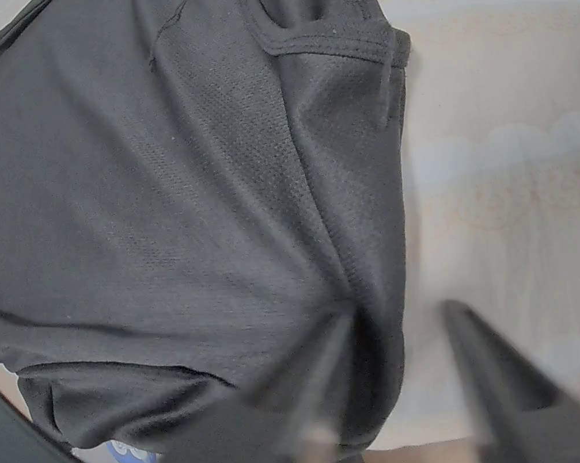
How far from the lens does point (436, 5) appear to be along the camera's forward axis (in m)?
0.096

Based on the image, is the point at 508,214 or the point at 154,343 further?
the point at 154,343

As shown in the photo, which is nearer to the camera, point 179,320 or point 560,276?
point 560,276

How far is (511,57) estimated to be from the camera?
8.2cm

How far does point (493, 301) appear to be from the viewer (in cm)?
8.2

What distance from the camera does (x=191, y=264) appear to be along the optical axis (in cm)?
10.9

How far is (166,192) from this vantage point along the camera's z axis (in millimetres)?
115

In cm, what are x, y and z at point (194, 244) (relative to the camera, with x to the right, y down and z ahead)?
(-3.3, 0.5, 10.8)

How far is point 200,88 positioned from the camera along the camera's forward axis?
0.125 meters

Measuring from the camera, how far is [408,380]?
8.7 centimetres

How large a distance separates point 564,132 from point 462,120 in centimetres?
4.1

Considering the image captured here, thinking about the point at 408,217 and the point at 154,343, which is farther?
the point at 154,343

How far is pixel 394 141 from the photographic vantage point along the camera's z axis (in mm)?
84

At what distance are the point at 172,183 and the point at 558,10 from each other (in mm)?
188

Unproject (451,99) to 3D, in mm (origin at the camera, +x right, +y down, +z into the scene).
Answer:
(58, -48, 91)

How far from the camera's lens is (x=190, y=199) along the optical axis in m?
0.110

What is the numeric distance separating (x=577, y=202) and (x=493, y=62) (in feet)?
0.214

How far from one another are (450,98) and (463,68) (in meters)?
0.016

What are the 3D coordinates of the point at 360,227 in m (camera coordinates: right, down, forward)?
(0.019, -0.001, 0.081)

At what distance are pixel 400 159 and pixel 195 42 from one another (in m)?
0.117

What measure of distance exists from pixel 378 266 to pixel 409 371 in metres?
0.037
